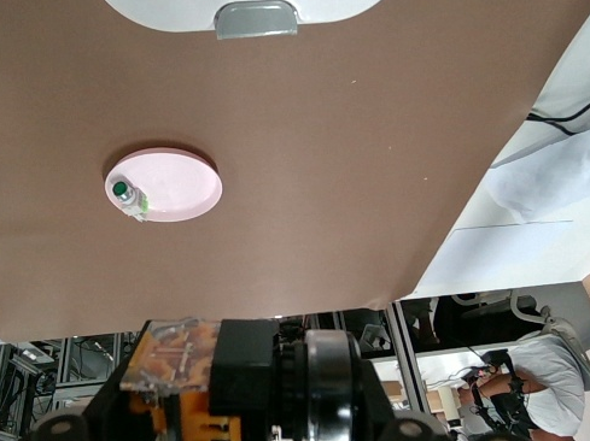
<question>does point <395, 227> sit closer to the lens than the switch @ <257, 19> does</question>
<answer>no</answer>
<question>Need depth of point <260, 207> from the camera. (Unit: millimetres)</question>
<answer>854 mm</answer>
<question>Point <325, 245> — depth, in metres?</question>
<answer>1.00 m</answer>
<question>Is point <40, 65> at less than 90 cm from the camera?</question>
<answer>yes</answer>
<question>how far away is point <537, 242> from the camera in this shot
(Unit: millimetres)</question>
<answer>1165 mm</answer>
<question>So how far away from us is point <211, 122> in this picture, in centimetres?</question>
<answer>66 cm</answer>
